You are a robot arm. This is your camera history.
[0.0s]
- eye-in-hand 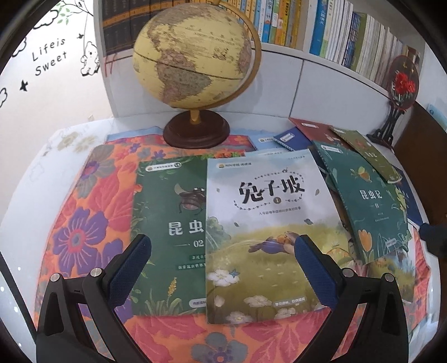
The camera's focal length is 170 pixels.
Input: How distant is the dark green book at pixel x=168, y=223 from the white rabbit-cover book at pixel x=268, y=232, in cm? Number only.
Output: 12.0
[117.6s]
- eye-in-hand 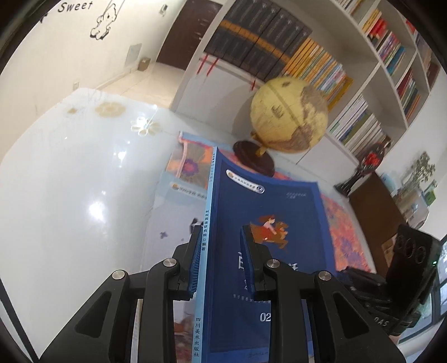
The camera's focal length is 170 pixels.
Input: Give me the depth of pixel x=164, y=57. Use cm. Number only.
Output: 311.9
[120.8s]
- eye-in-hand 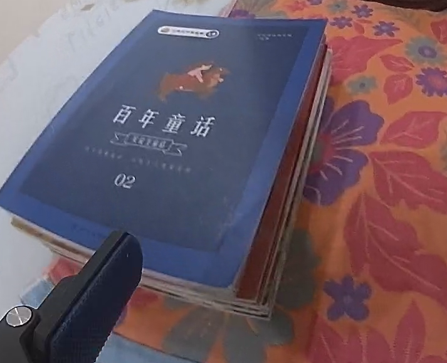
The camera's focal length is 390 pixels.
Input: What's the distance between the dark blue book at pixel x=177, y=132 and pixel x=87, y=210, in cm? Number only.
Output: 7.1
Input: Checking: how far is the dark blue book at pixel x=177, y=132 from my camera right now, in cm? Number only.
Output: 23.0
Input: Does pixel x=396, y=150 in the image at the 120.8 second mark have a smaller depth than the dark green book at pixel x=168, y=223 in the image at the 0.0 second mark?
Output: nope
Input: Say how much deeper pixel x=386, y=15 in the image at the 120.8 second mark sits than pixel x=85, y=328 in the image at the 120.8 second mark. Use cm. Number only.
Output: 28.2
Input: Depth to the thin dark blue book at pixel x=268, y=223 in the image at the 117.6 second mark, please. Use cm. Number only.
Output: 17.7
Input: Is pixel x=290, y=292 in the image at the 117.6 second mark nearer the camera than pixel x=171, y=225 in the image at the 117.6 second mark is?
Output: yep
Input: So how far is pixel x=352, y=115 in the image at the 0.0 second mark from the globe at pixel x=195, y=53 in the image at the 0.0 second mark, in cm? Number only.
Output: 48.1
